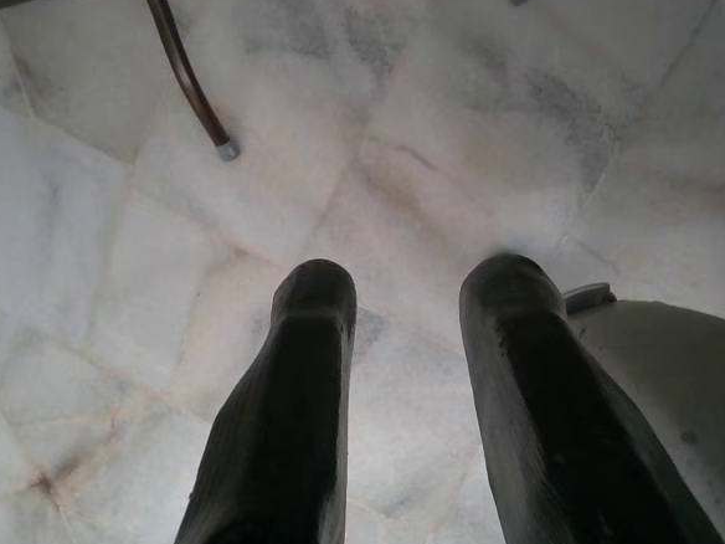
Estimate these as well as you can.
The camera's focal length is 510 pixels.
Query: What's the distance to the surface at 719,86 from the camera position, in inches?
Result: Around 21.5 in
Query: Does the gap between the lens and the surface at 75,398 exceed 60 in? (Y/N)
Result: N
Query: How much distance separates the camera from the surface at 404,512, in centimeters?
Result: Around 65.6 cm
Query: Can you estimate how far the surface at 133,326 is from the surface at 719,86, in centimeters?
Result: Around 77.1 cm
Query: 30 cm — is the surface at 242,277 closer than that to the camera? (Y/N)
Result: N
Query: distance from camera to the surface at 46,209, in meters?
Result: Around 0.716 m
